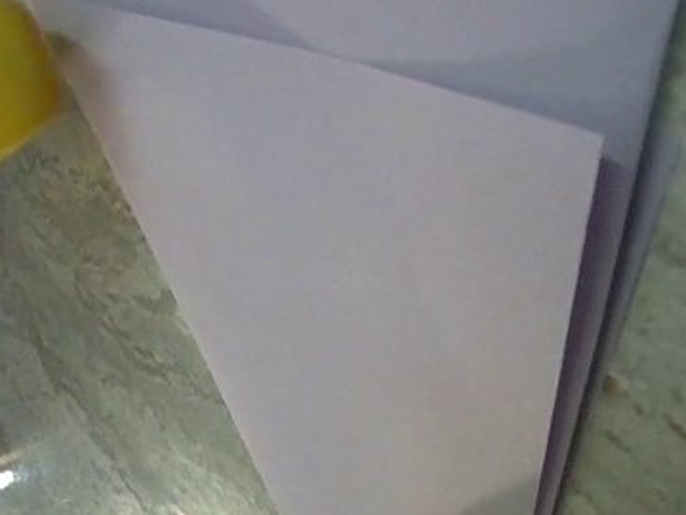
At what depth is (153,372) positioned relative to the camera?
0.120 meters

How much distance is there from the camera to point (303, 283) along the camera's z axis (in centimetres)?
9.1

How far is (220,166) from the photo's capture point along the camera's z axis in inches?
3.84

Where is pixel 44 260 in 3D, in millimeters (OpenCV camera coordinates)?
(-55, 1, 138)

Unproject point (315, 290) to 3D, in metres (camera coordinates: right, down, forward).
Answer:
(-0.003, 0.004, 0.090)

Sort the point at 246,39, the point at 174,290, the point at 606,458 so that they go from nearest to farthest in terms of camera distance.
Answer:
the point at 606,458 < the point at 246,39 < the point at 174,290

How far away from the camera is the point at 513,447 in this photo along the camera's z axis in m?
0.073

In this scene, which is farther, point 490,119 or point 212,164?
point 212,164

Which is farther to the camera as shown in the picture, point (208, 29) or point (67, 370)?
point (67, 370)

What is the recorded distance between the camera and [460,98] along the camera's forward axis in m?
0.071

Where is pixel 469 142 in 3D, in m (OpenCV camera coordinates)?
(0.012, -0.011, 0.071)

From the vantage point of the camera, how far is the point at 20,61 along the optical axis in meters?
0.094

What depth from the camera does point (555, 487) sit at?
71 millimetres

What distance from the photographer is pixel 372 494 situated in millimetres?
90

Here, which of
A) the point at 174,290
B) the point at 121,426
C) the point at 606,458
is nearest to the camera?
the point at 606,458

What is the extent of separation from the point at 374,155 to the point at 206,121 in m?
0.028

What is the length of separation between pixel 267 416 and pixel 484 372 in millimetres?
38

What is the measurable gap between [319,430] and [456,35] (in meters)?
0.051

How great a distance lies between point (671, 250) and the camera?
0.060 m

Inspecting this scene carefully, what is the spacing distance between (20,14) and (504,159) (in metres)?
0.063

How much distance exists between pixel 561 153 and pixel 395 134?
1.9cm

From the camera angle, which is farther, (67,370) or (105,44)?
(67,370)
